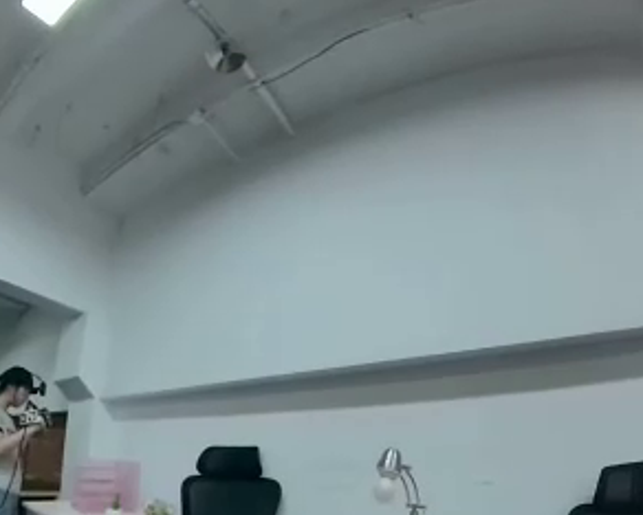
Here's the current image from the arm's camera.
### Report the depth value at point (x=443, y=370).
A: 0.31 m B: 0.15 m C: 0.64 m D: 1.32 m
D

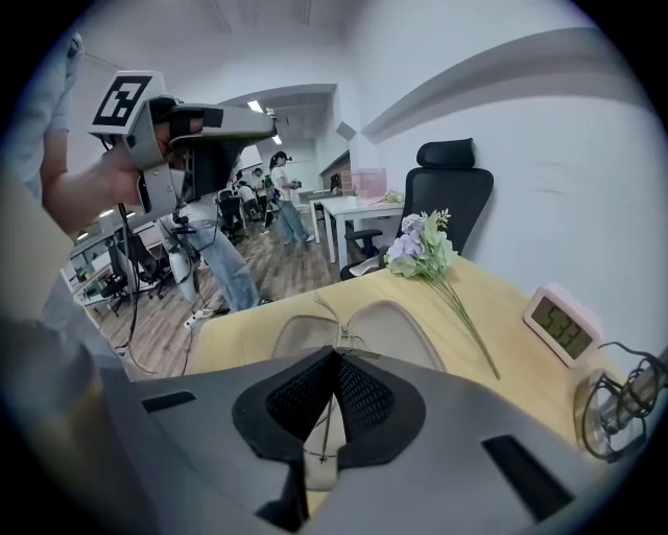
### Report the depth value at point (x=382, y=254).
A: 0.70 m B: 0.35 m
A

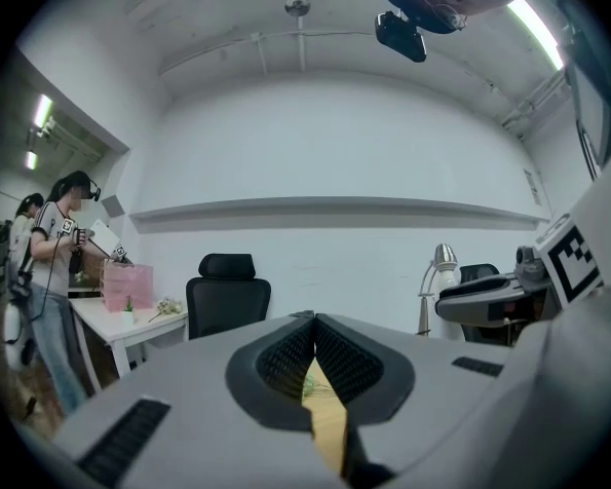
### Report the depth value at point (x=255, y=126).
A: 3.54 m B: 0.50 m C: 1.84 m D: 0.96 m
D

